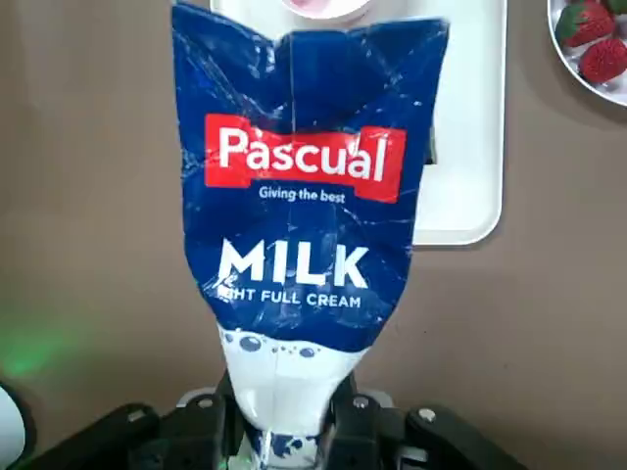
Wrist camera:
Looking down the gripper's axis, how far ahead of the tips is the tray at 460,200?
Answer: about 20.1 centimetres
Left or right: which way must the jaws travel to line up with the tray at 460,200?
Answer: right
